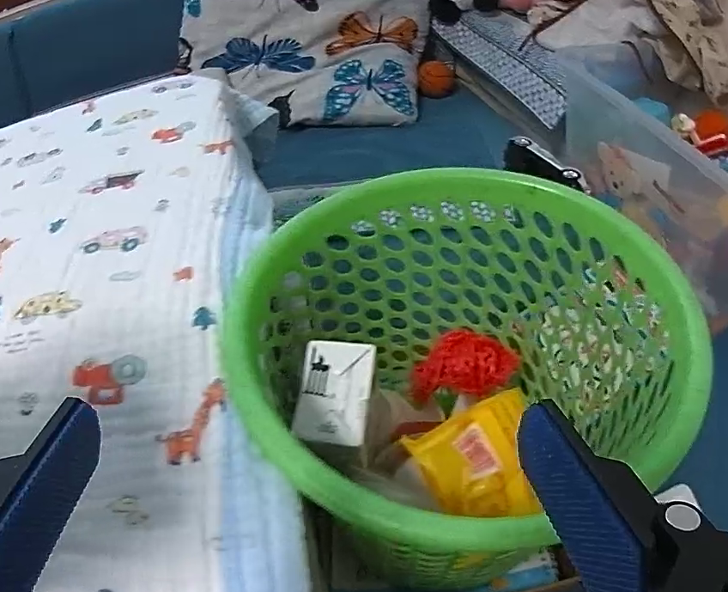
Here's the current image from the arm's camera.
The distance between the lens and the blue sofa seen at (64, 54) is 107.4 cm.
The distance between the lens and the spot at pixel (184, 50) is 109.5 cm.
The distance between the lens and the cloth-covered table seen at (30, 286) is 31.2 cm.
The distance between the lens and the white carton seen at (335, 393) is 30.6 cm.
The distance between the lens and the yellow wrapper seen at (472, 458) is 29.7 cm.
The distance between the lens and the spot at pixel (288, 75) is 107.1 cm.
